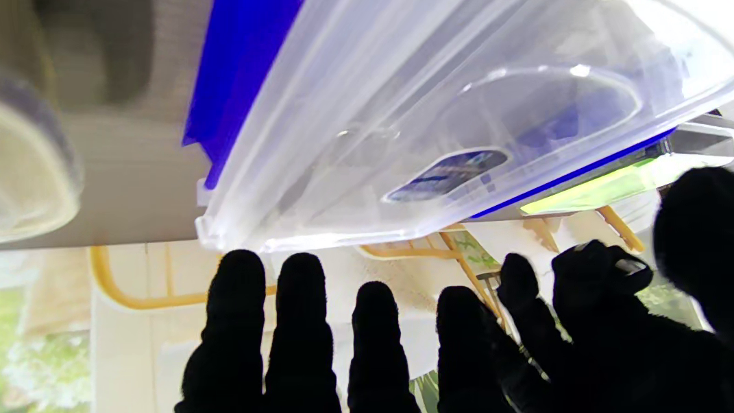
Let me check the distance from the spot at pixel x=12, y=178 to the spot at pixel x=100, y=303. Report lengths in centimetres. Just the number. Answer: 31.2
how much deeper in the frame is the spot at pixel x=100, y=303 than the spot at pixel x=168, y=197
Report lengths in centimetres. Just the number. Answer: 7.5
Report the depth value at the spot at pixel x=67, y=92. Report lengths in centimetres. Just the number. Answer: 15.4
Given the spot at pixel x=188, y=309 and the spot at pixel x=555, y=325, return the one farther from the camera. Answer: spot at pixel x=188, y=309
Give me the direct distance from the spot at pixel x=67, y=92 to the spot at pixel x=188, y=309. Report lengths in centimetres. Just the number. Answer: 28.9
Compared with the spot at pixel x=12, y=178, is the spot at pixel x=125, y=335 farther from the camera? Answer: yep
